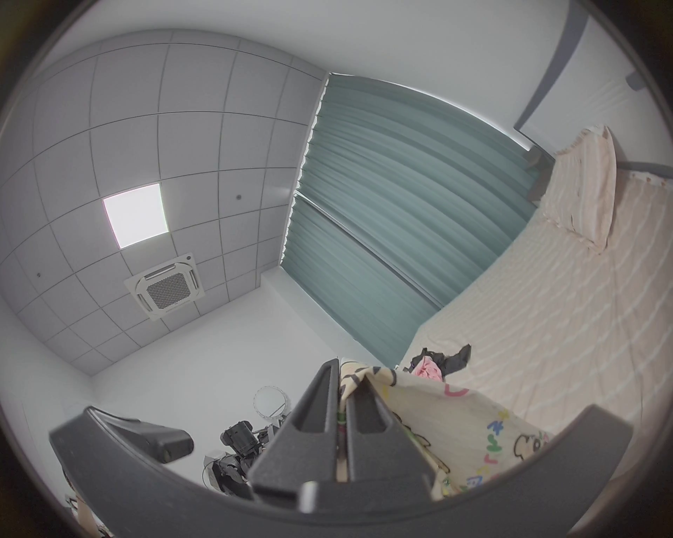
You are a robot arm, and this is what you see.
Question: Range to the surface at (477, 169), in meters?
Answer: 1.200

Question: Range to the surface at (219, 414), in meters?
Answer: 1.859

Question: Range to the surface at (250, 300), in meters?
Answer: 3.329

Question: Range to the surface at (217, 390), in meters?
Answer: 2.086

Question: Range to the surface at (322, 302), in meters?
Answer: 3.231

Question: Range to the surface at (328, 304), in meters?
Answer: 3.156

